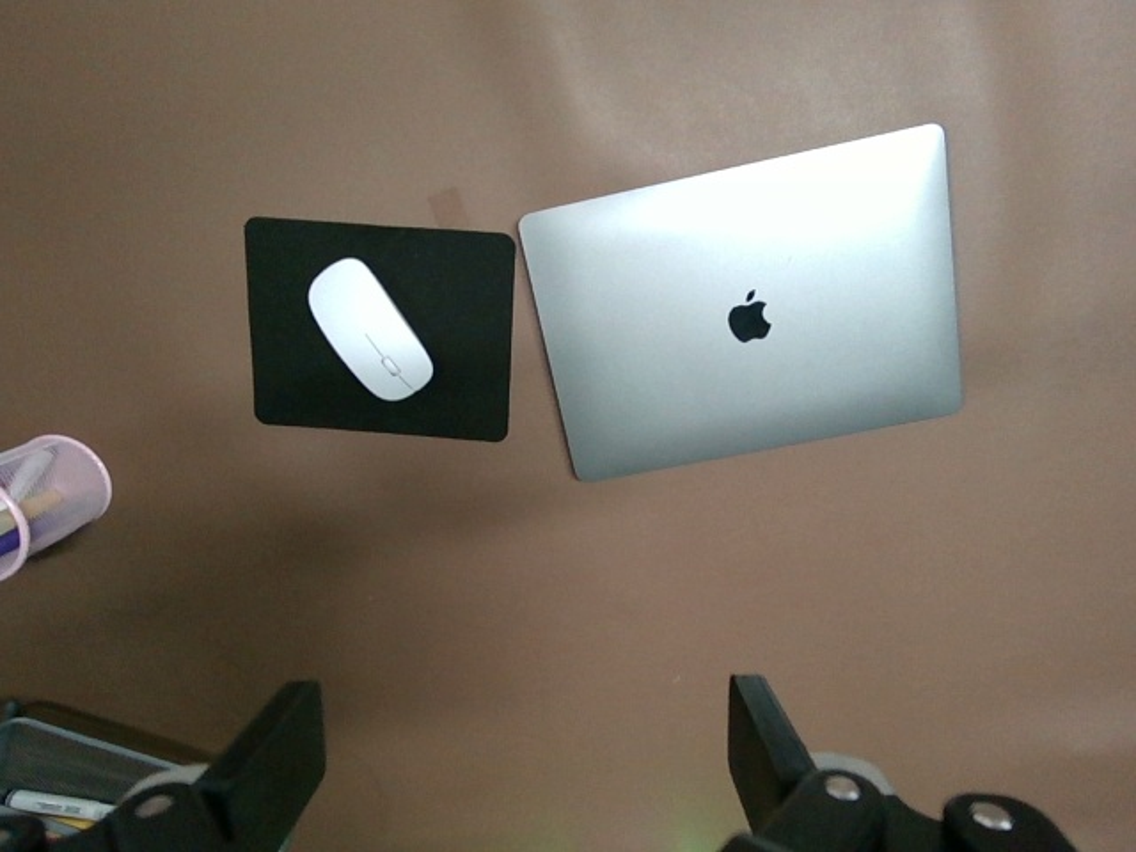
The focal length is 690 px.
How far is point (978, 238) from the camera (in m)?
0.491
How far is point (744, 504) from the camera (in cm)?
55.7
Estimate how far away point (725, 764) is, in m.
0.630
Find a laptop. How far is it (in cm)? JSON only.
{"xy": [758, 306], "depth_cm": 50.6}
